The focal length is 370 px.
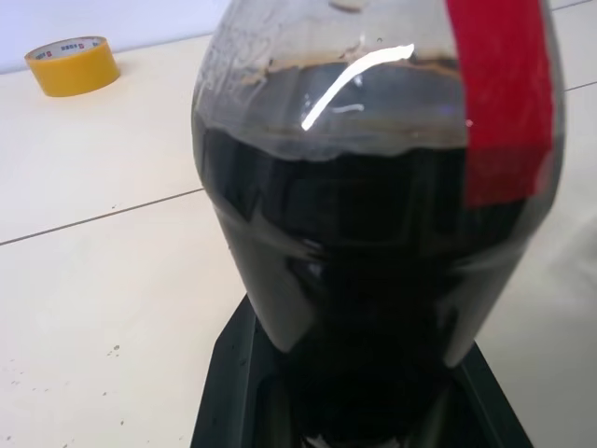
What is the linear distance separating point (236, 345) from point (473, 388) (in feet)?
0.138

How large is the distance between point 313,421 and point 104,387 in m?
0.118

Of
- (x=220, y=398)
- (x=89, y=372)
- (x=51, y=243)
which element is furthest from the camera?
(x=51, y=243)

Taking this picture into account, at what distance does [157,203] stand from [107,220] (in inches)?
1.23

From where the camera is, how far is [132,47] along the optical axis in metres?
0.504

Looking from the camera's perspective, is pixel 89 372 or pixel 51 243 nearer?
pixel 89 372

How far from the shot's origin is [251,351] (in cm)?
6.4

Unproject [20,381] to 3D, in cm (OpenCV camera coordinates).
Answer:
(-11.8, 6.5, 15.4)

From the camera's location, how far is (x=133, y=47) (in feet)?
1.655

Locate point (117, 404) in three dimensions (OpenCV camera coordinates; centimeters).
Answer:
(-7.0, 6.9, 14.1)

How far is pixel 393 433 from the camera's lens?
0.067 m

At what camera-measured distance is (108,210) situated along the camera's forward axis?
23.7 cm

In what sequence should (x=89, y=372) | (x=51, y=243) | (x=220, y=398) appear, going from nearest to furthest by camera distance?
1. (x=220, y=398)
2. (x=89, y=372)
3. (x=51, y=243)

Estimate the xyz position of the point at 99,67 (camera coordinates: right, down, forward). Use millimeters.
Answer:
(-219, -176, 398)

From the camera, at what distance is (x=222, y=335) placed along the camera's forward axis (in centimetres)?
7.0

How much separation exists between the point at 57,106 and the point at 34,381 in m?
0.324

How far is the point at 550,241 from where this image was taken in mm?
182

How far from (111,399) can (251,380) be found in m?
0.113

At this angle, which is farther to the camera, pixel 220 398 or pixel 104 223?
pixel 104 223

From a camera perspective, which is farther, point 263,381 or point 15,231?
point 15,231

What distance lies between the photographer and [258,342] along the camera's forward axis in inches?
2.54

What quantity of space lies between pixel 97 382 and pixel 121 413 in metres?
0.020

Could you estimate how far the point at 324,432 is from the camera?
0.222 ft
